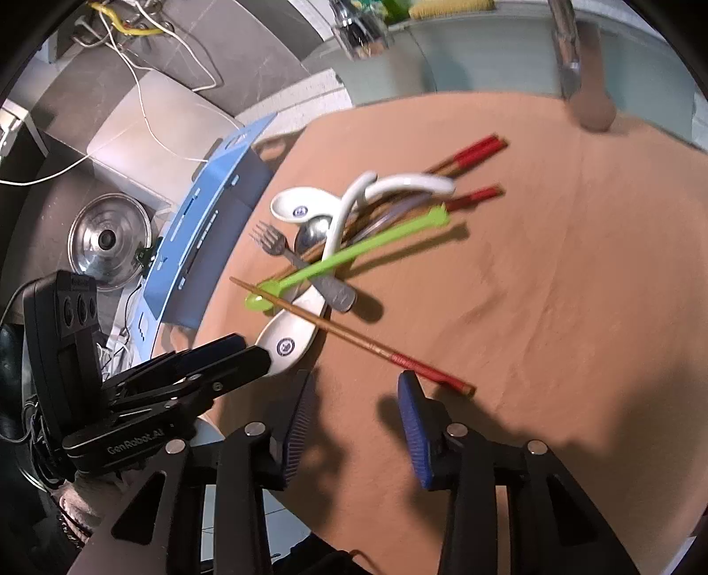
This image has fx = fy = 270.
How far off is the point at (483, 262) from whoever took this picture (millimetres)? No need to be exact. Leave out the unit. 149
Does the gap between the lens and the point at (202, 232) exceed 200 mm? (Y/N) Y
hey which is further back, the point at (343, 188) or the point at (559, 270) point at (343, 188)
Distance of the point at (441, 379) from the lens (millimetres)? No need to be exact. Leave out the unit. 139
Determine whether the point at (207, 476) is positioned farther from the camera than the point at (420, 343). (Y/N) N
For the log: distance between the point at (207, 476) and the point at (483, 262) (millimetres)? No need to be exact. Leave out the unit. 168
